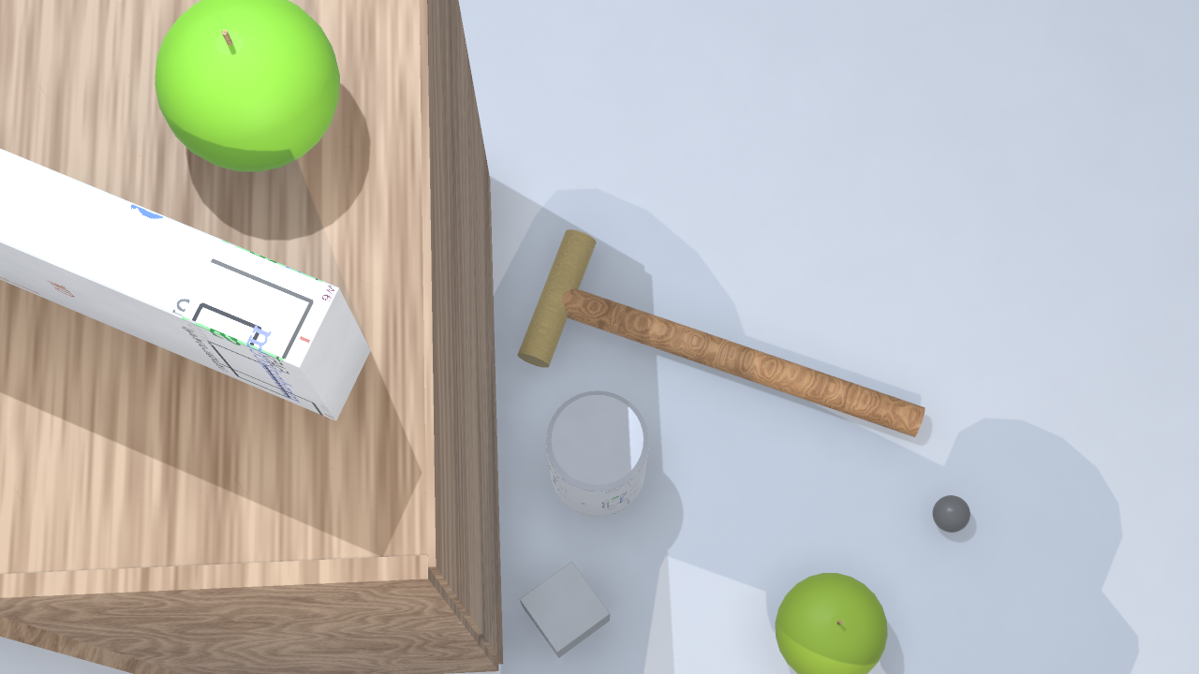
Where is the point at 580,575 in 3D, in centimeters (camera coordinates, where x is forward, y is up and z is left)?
(116.6, -17.6, 1.4)

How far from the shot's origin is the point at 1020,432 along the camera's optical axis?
1.245 meters

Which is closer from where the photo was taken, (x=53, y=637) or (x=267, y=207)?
(x=267, y=207)

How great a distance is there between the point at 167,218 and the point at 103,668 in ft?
2.126

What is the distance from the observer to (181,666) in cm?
104.9

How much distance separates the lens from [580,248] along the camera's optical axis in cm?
126.2

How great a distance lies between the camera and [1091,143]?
1315mm

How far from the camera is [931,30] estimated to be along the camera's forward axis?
4.413 feet

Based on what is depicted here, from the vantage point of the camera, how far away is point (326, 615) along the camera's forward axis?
817 mm

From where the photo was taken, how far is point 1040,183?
1305 millimetres

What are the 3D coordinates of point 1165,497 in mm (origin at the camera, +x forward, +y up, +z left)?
(1230, -125, -441)

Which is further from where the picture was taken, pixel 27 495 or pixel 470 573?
pixel 470 573

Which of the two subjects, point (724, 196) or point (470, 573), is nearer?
point (470, 573)

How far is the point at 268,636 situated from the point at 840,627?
430 millimetres

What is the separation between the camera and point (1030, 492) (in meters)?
1.232

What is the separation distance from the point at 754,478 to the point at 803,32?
0.390 meters

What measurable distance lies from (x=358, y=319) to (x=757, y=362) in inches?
21.63
